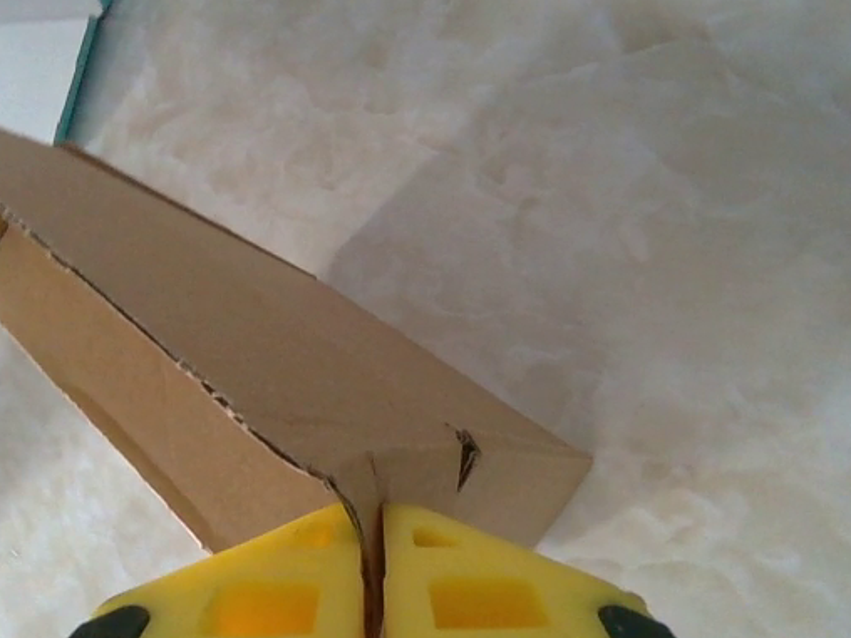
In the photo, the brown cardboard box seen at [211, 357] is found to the left of the gripper.
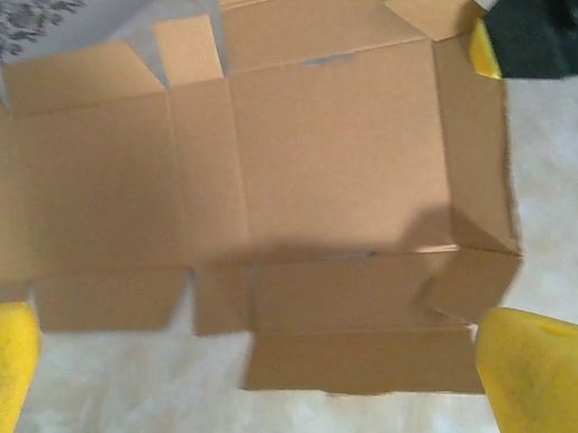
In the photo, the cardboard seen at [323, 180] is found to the right of the gripper.
